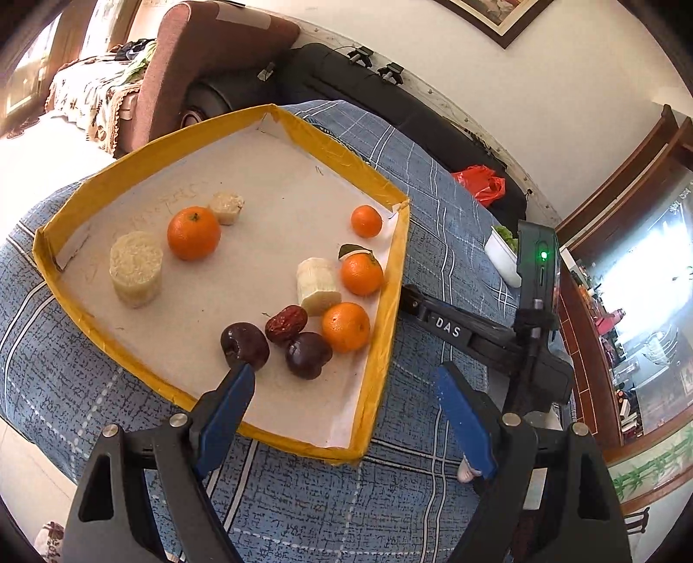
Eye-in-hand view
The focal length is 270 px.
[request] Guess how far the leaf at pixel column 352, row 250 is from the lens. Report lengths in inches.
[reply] 9.1
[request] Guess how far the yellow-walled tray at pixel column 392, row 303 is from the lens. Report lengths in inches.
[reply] 7.9
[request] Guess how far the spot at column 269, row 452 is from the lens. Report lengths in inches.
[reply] 5.0
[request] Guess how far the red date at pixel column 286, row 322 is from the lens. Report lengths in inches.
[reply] 6.4
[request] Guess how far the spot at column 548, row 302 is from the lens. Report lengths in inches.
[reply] 5.2
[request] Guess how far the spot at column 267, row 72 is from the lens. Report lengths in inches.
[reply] 43.7
